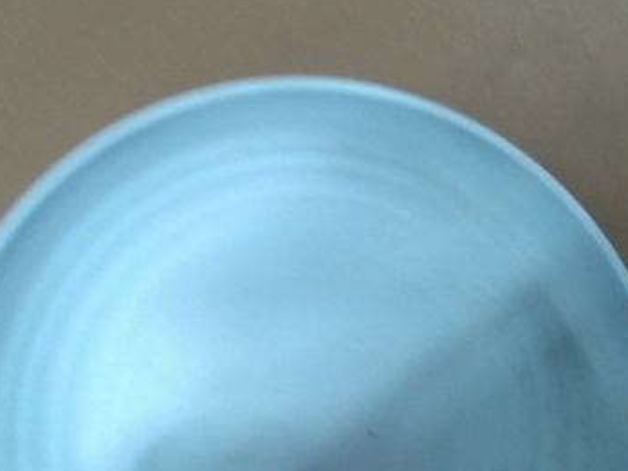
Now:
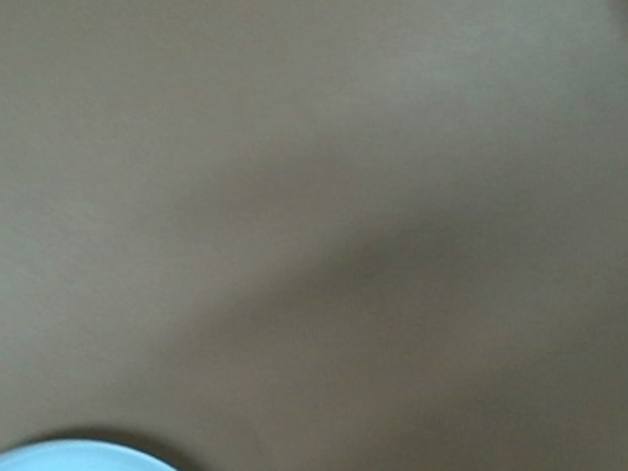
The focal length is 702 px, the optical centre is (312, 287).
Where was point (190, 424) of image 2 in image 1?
[458, 71]
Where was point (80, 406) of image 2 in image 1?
[235, 67]
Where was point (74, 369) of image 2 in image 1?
out of view
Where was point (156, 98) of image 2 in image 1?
out of view
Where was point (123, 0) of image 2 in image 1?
out of view
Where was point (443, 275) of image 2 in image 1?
out of view
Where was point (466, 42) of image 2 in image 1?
out of view
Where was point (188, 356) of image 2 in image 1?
out of view
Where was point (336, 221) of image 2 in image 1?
out of view
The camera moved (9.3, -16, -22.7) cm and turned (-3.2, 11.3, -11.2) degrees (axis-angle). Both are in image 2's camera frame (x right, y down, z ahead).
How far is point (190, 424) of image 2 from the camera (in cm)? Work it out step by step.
Match in image 1: (458, 71)
Lens distortion: small
With the camera's turn undone = (458, 71) rotated by (3.2, -11.3, 11.2) degrees = (362, 53)
Parallax in y = 53 − 424 = -371 px
Pixels from centre = 53 − 287 = -234 px
Depth = (focal length × move down − pixels from centre × move ahead) ÷ parallax = (702 × (-16) − (-234) × (-22.7)) ÷ (-371) = (-11232 − 5311.8) ÷ (-371) = -16543.8 ÷ (-371) = 44.6 cm
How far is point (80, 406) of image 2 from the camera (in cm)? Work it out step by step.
Match in image 1: (235, 67)
Lens distortion: small
With the camera's turn undone = (235, 67) rotated by (3.2, -11.3, 11.2) degrees = (139, -11)
Parallax in y = -11 − 406 = -417 px
Pixels from centre = -11 − 287 = -298 px
Depth = (focal length × move down − pixels from centre × move ahead) ÷ parallax = (702 × (-16) − (-298) × (-22.7)) ÷ (-417) = (-11232 − 6764.6) ÷ (-417) = -17996.6 ÷ (-417) = 43.2 cm
